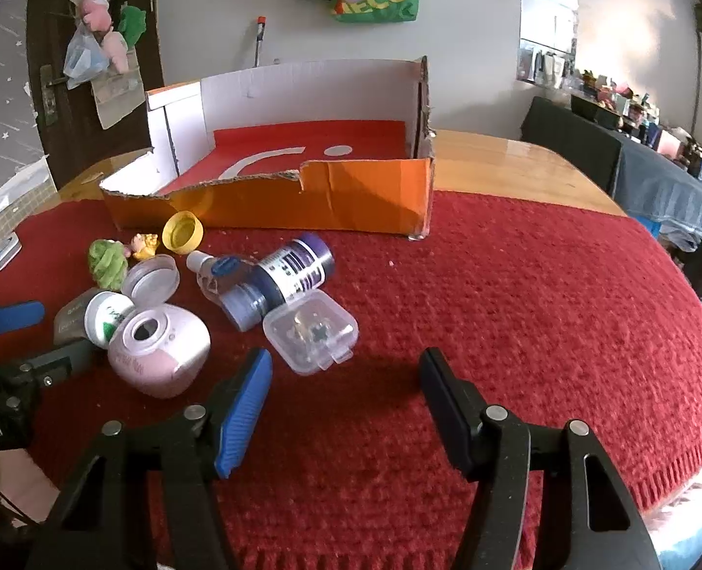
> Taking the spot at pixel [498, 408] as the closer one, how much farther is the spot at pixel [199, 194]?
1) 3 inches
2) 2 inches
1
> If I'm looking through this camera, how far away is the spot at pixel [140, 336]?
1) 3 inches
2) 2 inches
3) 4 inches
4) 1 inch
3
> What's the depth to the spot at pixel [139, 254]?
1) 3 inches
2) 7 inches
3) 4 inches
2
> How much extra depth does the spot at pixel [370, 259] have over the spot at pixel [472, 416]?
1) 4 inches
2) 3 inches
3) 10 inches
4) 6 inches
1
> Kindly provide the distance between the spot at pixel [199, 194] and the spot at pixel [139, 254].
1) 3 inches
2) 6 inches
1
